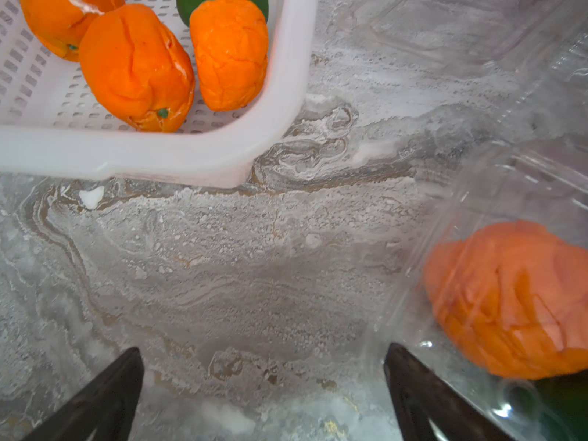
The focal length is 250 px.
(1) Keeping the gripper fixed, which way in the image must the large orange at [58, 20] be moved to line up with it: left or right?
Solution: right
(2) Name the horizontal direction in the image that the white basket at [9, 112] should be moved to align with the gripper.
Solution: right
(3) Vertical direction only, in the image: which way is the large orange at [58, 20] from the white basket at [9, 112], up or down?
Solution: up
